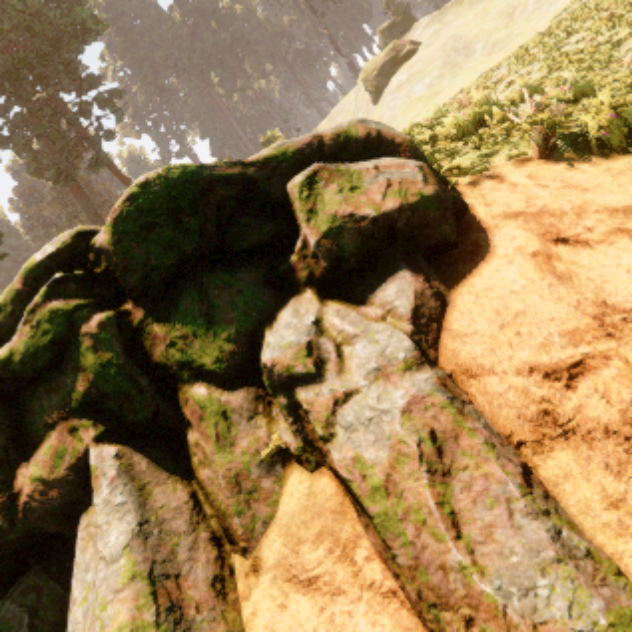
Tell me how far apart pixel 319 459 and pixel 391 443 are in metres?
0.97

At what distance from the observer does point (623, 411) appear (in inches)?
216

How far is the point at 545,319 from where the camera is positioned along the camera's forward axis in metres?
6.14

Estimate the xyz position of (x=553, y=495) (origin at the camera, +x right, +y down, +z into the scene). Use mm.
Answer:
(1769, 1294, 5401)

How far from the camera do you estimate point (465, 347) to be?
6235mm

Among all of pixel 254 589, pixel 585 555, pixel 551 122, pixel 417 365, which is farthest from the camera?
pixel 551 122

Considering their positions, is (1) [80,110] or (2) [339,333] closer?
(2) [339,333]

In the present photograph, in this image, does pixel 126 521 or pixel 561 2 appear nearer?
pixel 126 521

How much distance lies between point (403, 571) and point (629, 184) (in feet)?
15.4

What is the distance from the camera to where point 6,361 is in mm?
7683

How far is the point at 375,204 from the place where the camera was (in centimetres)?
673

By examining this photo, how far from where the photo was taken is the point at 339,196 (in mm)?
6811

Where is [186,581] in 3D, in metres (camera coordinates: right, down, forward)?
(-1.24, 2.39, 6.37)

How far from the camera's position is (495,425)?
576cm

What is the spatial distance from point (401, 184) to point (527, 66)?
18.9 m

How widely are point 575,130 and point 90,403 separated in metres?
7.05

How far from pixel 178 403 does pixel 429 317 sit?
3.03 m

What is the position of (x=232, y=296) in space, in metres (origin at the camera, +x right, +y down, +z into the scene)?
(-0.96, -0.26, 7.18)

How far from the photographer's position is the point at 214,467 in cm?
689

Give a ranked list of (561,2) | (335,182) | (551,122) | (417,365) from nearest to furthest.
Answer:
1. (417,365)
2. (335,182)
3. (551,122)
4. (561,2)

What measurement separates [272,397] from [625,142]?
5168mm

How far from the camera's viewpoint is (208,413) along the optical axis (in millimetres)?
6952

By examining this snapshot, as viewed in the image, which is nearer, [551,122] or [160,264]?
[160,264]
